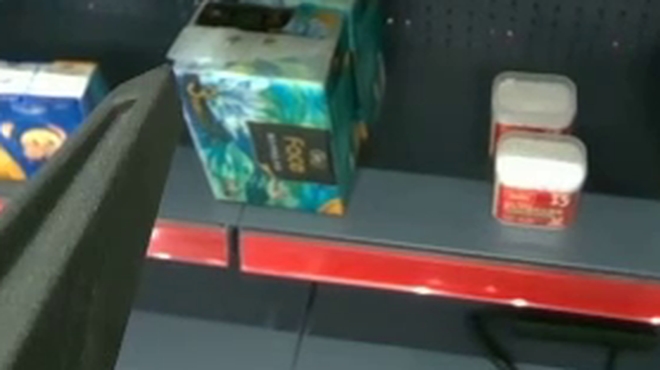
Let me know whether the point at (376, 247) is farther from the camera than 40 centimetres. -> Yes.
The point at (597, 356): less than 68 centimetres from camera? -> No.
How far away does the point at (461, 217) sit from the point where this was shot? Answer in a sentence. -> Relative to the camera, the point at (461, 217) sits at a depth of 74.6 centimetres.
